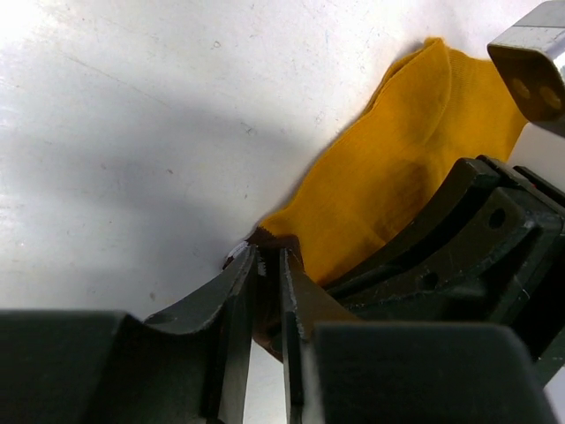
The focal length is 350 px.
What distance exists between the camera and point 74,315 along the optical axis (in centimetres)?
3.4

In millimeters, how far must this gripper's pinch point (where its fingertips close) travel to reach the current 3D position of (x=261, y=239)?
8

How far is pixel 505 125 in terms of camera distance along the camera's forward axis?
0.233 meters

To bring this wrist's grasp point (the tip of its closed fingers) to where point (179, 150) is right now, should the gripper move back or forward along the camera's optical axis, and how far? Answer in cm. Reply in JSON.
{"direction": "back", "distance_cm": 2.4}

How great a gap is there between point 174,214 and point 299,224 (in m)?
0.059

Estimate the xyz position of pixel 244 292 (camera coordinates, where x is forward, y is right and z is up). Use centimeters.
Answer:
(10.6, -1.1, -2.4)

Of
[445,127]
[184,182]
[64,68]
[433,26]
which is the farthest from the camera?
[445,127]

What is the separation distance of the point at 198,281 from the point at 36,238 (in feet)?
0.200

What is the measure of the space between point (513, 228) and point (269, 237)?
91 millimetres

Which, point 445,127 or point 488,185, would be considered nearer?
point 488,185

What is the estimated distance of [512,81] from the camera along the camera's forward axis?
0.133m

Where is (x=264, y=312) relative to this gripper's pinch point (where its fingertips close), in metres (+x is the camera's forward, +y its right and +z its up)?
(0.004, -0.002, -0.026)

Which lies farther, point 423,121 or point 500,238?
point 423,121

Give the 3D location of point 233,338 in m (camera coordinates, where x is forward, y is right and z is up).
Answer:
(0.085, -0.012, -0.031)

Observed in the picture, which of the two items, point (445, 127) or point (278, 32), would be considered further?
point (445, 127)

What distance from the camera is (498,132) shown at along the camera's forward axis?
231mm

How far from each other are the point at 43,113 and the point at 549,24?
0.158 m

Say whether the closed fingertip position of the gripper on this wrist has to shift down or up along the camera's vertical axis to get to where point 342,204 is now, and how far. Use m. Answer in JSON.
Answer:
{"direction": "up", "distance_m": 0.023}

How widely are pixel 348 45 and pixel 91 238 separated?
131 mm

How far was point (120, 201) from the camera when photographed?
120 mm

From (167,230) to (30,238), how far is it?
4.3cm

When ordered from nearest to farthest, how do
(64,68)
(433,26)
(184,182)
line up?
1. (64,68)
2. (184,182)
3. (433,26)

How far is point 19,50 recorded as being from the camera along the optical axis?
0.093 metres

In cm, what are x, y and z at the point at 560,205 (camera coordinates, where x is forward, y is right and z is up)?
(11.3, 9.2, 0.3)

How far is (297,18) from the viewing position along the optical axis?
0.444 feet

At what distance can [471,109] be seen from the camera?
210 mm

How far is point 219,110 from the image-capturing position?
0.424 ft
